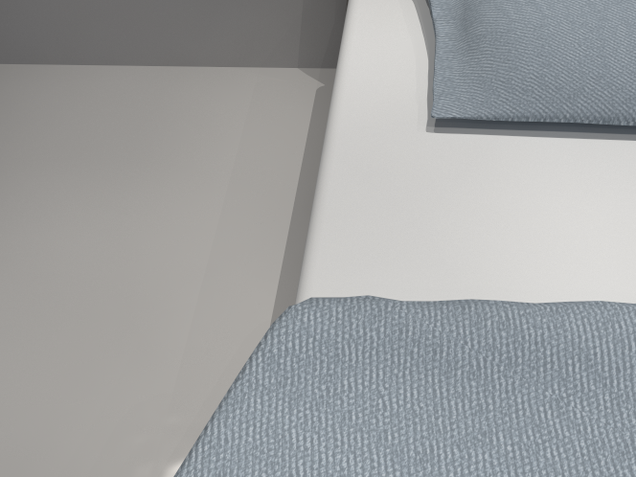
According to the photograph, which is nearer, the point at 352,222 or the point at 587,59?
the point at 352,222

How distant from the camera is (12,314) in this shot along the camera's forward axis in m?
1.81

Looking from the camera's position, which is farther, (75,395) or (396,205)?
(75,395)

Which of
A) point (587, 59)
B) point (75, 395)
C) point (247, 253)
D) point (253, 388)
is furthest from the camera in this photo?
point (247, 253)

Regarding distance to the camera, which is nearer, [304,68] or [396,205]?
[396,205]

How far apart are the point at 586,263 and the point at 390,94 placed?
0.50 meters

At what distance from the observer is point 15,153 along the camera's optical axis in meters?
2.12

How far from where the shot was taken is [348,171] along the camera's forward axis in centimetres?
152

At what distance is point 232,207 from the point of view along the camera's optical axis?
2025 millimetres

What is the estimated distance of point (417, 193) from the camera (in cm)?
149

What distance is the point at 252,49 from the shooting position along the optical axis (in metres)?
2.31

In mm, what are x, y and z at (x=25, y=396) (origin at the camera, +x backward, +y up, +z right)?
(-1684, -320, -593)

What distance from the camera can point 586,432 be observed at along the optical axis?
1177 mm

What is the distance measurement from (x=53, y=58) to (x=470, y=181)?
1364mm

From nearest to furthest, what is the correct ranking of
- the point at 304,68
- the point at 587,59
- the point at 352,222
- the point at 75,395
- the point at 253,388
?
the point at 253,388
the point at 352,222
the point at 587,59
the point at 75,395
the point at 304,68

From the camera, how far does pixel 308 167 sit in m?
2.12

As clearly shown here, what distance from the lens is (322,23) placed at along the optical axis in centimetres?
225

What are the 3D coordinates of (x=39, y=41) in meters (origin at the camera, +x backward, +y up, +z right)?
(-2.29, 0.54, -0.77)

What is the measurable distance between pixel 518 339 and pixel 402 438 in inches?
8.6

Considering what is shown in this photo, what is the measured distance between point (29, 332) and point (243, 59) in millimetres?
983

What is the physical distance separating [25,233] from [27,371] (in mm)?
381

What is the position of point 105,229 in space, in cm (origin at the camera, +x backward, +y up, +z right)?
(-197, 2, -50)

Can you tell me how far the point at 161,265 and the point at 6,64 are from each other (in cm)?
89
